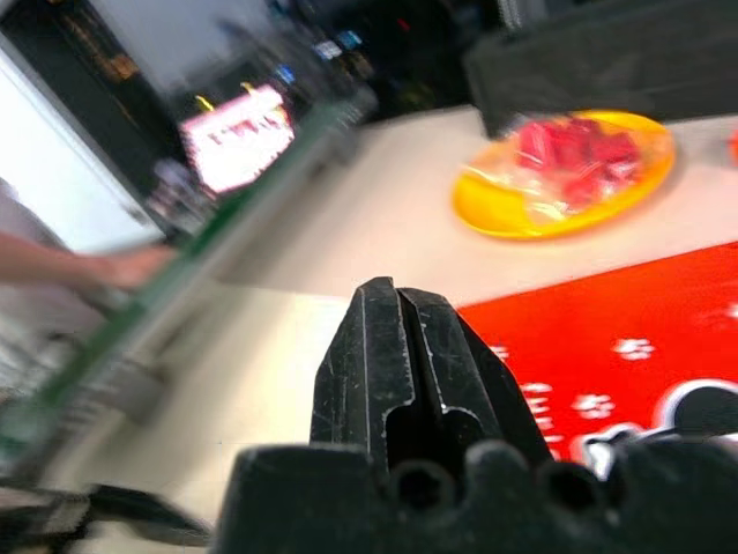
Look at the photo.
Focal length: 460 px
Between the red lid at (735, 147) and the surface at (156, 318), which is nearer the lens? The red lid at (735, 147)
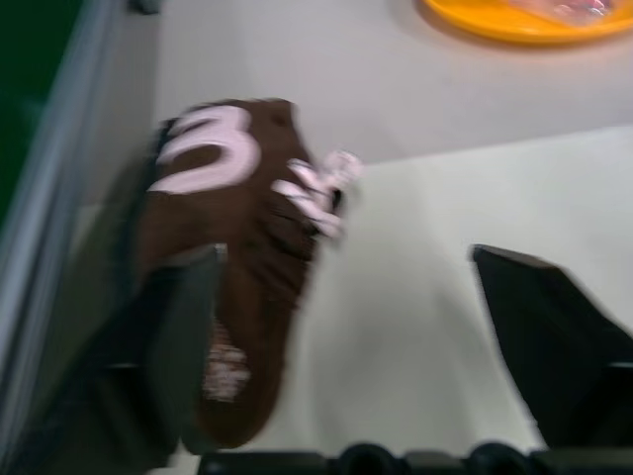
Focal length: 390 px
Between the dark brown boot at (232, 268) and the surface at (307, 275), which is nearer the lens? The dark brown boot at (232, 268)
